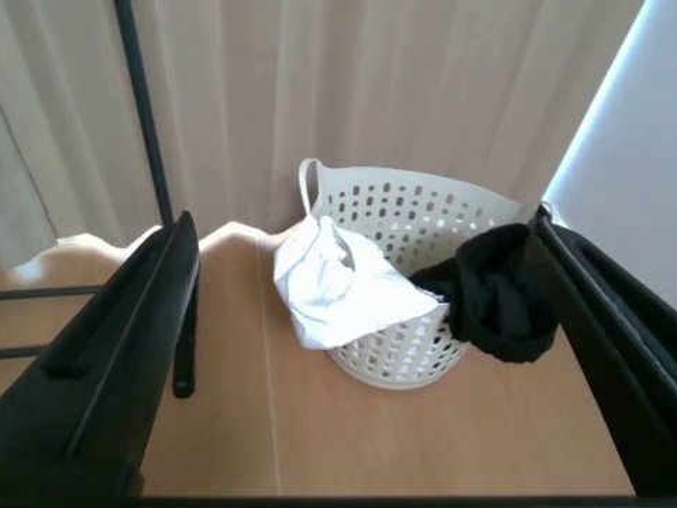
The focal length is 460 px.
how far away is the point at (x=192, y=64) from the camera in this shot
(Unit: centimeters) 90.2 centimeters
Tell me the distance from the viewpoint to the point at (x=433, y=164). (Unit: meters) 1.196 meters
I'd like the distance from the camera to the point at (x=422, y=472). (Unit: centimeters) 84.4 centimeters
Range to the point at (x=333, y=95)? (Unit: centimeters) 101.1 centimeters
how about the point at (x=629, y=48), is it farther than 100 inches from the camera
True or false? false
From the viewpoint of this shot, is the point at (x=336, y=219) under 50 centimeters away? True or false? false
